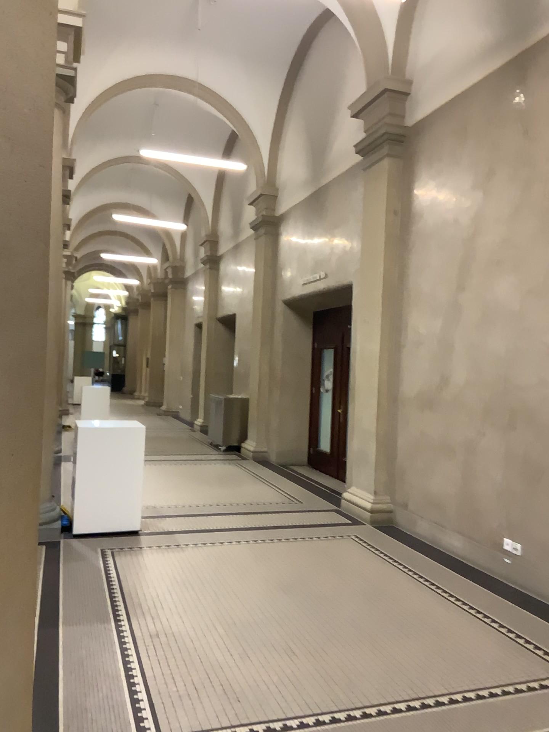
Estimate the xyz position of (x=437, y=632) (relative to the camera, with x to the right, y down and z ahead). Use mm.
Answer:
(1018, 1699, 3803)

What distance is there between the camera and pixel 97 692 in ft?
9.69

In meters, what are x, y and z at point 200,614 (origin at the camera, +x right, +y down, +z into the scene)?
(-0.46, 1.63, 3.89)

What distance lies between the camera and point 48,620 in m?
3.70

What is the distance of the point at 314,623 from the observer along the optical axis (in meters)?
3.85

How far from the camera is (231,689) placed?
3.04 meters

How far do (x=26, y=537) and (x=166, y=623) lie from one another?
251 centimetres

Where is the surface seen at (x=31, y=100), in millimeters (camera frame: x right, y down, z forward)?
(-623, -664, 1578)

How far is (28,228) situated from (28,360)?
0.33 meters

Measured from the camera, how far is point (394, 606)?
13.7 ft

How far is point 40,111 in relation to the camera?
1.61 metres

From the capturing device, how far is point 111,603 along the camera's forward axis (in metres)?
3.99

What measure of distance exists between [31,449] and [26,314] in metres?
0.35

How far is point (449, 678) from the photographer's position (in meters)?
3.23

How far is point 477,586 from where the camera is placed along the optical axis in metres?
4.73
